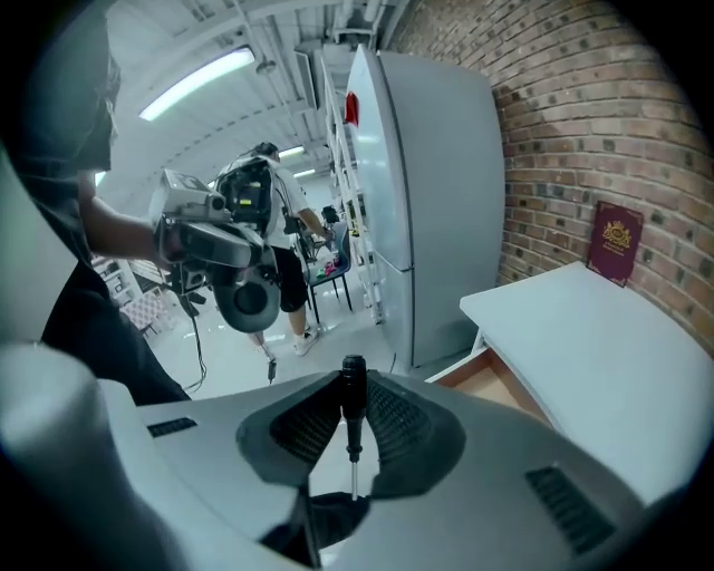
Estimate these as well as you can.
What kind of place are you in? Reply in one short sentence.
I'm in a bright indoor workspace with a brick-patterned wall and strip lights on the ceiling.
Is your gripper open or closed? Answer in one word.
Closed
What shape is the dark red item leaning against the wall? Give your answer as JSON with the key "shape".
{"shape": "rectangle"}
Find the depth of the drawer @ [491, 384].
Around 331 mm
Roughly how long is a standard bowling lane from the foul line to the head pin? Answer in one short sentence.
It is about 18 metres, or 60 feet, long.
